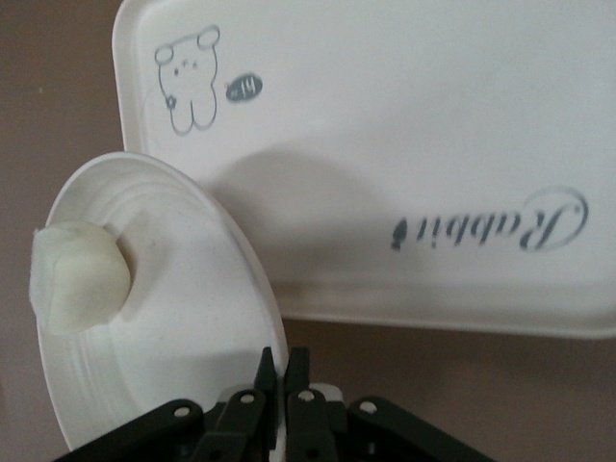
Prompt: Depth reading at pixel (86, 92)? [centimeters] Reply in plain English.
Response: I'd say 30.4 cm.

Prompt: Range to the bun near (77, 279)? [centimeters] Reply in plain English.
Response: It's roughly 19.8 cm from the lens.

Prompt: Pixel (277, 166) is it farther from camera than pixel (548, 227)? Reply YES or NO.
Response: YES

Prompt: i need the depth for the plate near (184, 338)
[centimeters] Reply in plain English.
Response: It's about 20.3 cm away.

